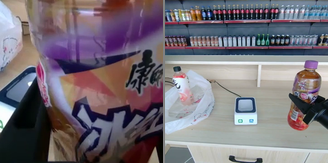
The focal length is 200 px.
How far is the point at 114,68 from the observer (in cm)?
6.2

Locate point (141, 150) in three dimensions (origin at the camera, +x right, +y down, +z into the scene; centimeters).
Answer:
(2.5, 2.9, 8.5)

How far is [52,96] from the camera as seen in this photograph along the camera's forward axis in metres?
0.08

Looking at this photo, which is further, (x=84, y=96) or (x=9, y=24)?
(x=9, y=24)

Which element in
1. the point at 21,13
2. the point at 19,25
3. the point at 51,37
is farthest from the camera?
the point at 21,13

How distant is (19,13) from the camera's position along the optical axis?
790 mm

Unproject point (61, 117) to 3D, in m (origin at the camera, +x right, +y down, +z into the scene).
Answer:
(-0.008, 0.014, 0.080)

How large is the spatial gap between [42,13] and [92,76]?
2.5cm

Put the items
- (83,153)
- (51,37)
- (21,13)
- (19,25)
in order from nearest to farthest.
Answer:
(51,37)
(83,153)
(19,25)
(21,13)

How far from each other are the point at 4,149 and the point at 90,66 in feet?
0.14

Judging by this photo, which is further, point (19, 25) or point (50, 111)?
point (19, 25)

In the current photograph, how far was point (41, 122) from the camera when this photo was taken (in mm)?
85

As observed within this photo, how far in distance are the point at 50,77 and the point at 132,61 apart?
0.095 feet

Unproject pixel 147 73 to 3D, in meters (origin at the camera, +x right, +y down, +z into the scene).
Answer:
(0.021, -0.003, 0.064)

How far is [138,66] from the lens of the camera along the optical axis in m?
0.06

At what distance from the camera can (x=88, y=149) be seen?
8.1cm

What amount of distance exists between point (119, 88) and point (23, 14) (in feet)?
2.63

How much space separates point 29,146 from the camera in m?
0.07

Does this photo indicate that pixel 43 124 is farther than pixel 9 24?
No

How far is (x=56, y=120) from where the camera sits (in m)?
0.08

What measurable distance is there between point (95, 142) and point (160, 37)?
4.5 centimetres

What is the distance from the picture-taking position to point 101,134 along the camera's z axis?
7.5 centimetres
